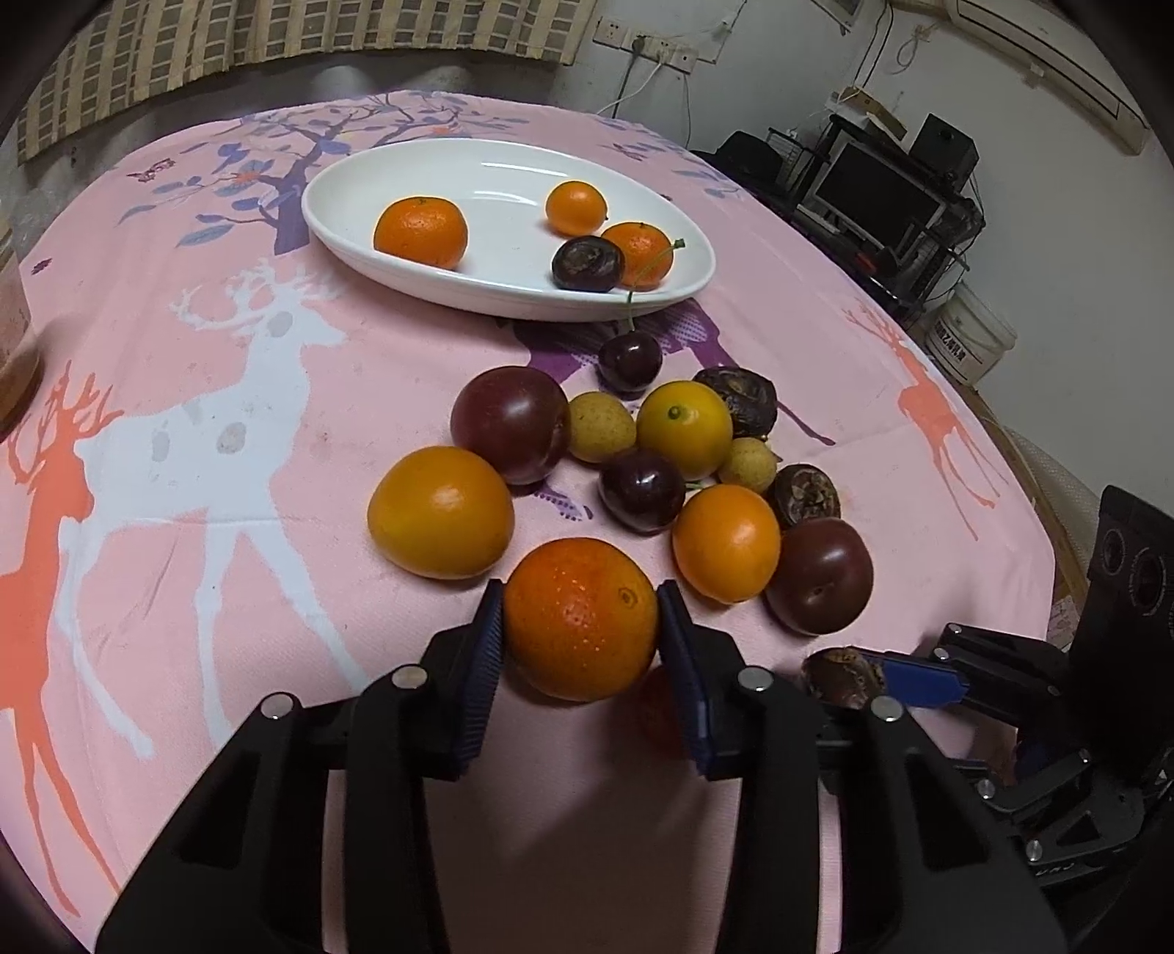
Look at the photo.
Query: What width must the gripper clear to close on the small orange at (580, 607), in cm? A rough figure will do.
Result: 4 centimeters
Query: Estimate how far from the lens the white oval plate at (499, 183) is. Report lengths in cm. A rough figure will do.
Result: 29 centimeters
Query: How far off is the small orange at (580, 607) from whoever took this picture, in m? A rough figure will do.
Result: 0.10 meters
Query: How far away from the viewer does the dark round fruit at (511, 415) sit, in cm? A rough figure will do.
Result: 13 centimeters
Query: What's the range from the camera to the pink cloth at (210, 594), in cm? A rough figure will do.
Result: 10 centimeters
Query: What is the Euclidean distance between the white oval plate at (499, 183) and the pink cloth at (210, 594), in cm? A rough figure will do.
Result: 33 centimeters
